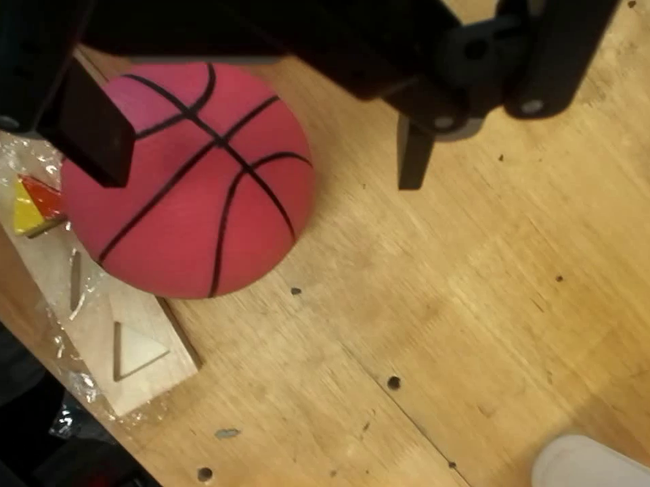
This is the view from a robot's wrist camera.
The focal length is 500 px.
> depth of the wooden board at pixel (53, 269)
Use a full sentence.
The estimated depth of the wooden board at pixel (53, 269) from the camera is 29.7 cm.
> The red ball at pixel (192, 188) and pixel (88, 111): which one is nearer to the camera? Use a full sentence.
Of the red ball at pixel (192, 188) and pixel (88, 111), the camera is closer to pixel (88, 111).
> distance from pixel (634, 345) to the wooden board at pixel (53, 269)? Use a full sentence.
Between pixel (634, 345) and the wooden board at pixel (53, 269), the distance is 38.0 cm.
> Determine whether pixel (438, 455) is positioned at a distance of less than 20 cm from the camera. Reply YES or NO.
NO.
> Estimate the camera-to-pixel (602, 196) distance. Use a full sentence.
Pixel (602, 196) has a depth from the camera of 33.2 cm.
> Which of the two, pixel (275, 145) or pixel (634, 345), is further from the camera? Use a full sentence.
Comparing how far pixel (275, 145) and pixel (634, 345) are from the camera, the farther is pixel (634, 345).
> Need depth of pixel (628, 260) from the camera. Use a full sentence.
The estimated depth of pixel (628, 260) from the camera is 33.5 cm.
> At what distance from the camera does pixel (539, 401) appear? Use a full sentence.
In this image, the depth of pixel (539, 401) is roughly 33.3 cm.
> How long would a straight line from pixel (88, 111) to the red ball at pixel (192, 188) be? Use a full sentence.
The distance separating pixel (88, 111) and the red ball at pixel (192, 188) is roughly 6.6 cm.
